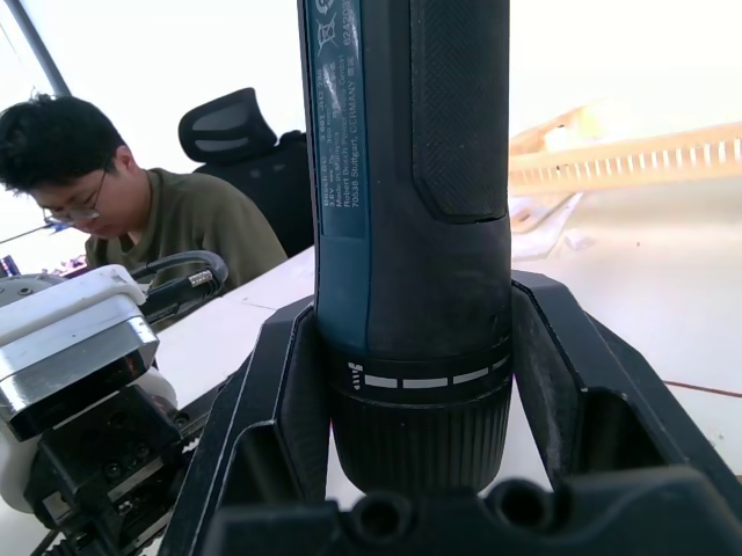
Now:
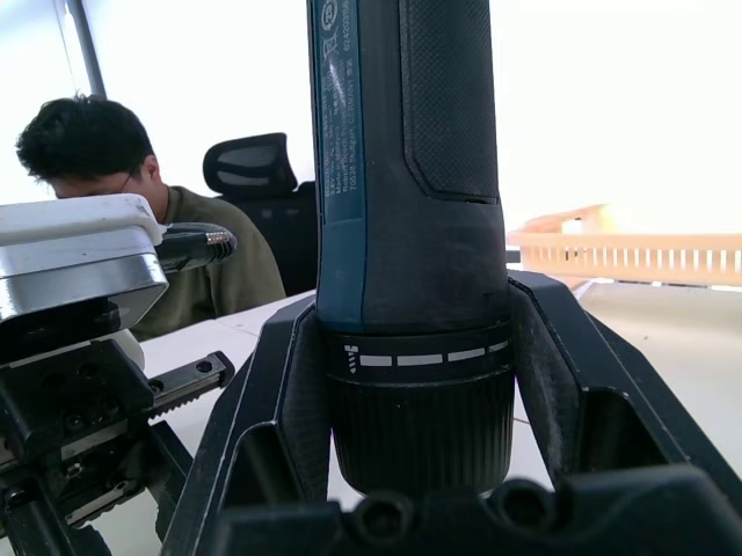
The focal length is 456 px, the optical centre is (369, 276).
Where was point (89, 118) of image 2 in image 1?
[49, 121]
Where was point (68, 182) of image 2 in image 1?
[46, 190]
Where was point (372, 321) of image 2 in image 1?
moved
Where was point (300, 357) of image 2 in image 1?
on the gripper
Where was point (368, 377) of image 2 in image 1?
moved
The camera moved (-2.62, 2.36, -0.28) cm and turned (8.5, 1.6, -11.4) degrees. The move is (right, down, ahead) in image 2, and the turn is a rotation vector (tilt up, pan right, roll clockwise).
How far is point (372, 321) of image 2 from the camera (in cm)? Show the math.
Match in image 1: it moved, so can't triangulate
Depth by eye: about 7.8 cm
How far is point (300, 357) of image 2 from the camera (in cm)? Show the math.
Match in image 1: it moves with the camera, so can't triangulate
Depth by eye: about 7.5 cm
